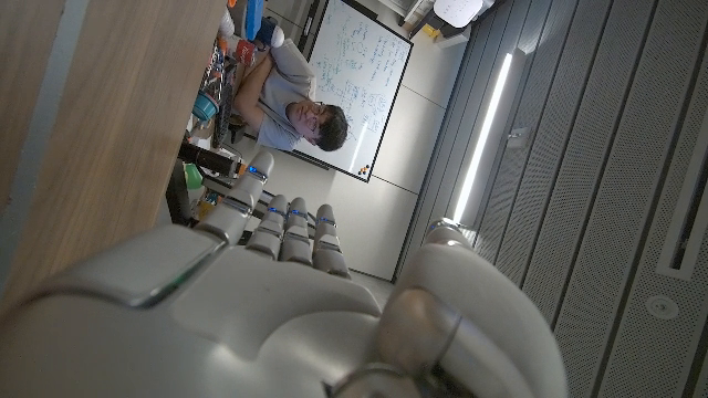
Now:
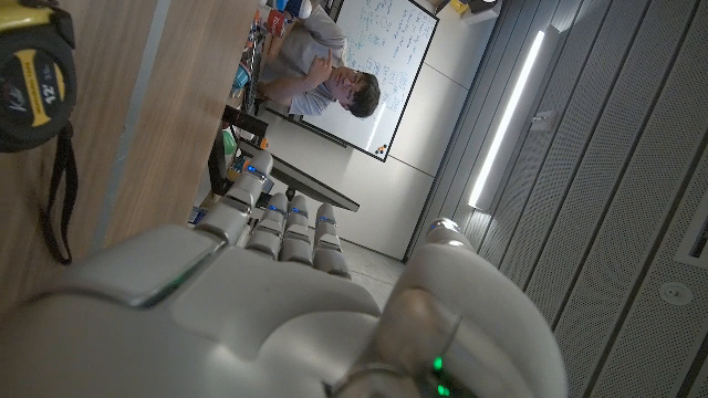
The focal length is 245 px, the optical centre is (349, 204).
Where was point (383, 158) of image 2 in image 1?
[366, 179]
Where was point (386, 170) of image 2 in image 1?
[370, 191]
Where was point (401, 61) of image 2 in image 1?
[378, 84]
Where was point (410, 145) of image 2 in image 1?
[393, 164]
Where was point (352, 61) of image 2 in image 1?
[330, 85]
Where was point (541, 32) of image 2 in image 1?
[509, 55]
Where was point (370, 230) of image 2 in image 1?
[356, 252]
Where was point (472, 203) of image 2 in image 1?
[457, 220]
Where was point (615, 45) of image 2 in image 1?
[578, 66]
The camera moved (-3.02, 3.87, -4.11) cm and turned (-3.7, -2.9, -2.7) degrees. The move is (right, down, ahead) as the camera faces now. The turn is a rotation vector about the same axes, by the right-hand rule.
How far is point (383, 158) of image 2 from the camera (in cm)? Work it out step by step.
In image 1: (366, 179)
Lens distortion: small
Without the rotation = (366, 179) rotated by (3.7, 2.9, 2.7) degrees = (380, 164)
Parallax in y = 164 - 158 = 6 px, too small to triangulate
Depth by eye ≈ 201.9 cm
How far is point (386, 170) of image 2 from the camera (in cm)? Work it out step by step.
In image 1: (370, 191)
Lens distortion: small
Without the rotation = (370, 191) rotated by (3.7, 2.9, 2.7) degrees = (384, 176)
Parallax in y = 176 - 170 = 6 px, too small to triangulate
Depth by eye ≈ 223.8 cm
